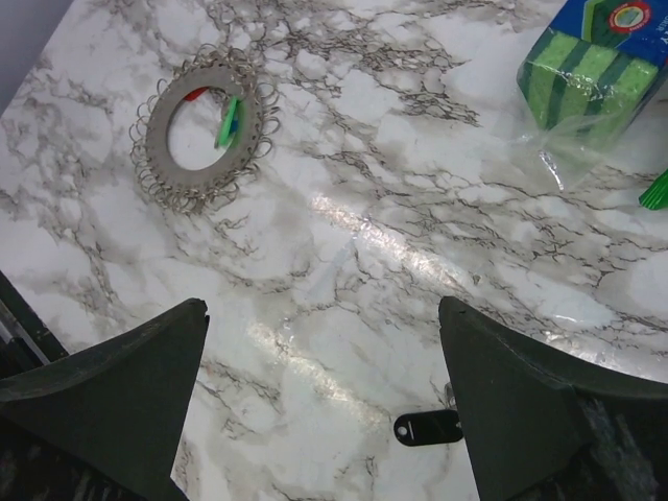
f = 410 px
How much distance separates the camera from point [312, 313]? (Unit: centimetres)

32.7 cm

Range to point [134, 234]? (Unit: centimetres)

41.1 cm

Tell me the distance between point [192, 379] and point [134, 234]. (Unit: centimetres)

32.4 cm

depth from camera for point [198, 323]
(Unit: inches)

5.6 in

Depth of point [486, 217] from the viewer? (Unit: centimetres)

29.5 cm

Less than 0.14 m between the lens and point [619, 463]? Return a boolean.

true

